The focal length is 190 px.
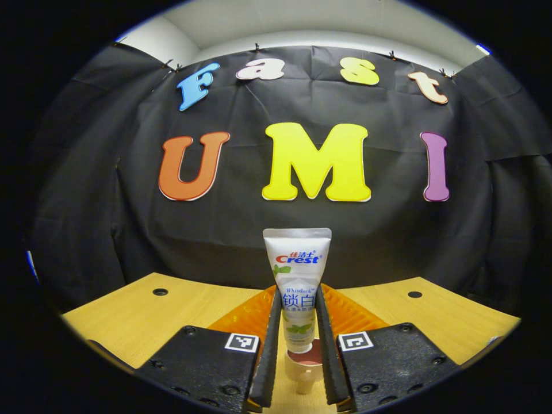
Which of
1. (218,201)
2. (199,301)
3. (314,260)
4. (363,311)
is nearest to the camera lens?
(363,311)

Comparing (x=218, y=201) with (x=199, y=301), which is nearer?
(x=199, y=301)

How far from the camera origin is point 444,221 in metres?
0.47

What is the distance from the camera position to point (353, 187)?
51.6 cm

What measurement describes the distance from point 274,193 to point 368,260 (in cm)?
38.2

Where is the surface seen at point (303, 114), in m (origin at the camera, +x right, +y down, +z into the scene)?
(0.087, -0.367, 0.563)

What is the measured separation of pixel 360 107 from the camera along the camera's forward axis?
539 mm

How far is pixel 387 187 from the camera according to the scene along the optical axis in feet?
1.65

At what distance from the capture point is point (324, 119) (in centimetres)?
55.1

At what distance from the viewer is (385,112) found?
1.729ft

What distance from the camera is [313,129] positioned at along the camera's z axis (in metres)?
0.55

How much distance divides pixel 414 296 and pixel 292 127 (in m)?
0.73

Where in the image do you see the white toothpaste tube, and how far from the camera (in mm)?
[296, 259], 125 mm

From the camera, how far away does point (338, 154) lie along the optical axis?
1.739 ft

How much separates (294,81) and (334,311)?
2.683 ft

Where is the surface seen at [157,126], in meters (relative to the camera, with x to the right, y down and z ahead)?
(-0.527, -0.389, 0.603)

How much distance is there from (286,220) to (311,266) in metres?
0.41

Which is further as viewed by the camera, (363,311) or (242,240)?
(242,240)

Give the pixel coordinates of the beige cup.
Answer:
(303,360)
